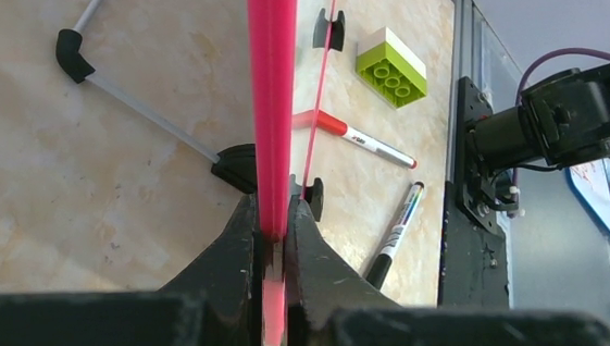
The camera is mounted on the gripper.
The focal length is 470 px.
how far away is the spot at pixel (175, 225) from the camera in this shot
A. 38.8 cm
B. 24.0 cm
B. 24.0 cm
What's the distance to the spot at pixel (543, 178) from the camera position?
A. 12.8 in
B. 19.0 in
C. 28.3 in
C. 28.3 in
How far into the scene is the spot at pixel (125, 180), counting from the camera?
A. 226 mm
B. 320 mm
A. 226 mm
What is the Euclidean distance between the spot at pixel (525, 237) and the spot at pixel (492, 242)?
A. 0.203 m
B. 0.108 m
B. 0.108 m
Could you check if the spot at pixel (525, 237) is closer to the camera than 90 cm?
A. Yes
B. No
A. Yes
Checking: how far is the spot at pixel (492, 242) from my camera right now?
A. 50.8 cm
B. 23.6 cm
A. 50.8 cm
